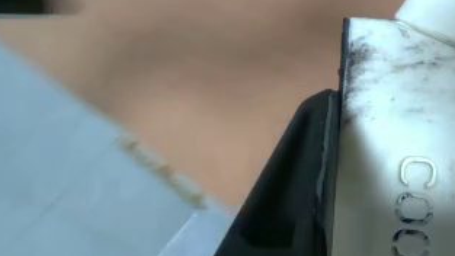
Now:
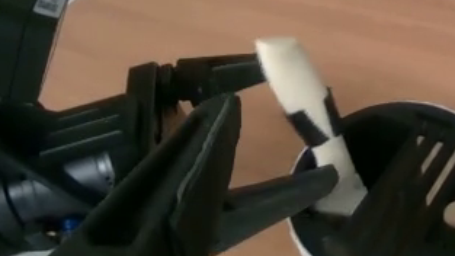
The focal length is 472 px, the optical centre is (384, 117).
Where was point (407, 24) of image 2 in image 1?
out of view
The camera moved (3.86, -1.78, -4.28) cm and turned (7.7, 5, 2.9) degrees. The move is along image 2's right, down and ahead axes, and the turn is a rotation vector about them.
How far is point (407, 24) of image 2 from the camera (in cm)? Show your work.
In image 1: out of view, so can't triangulate
Depth by eye ≈ 78.0 cm
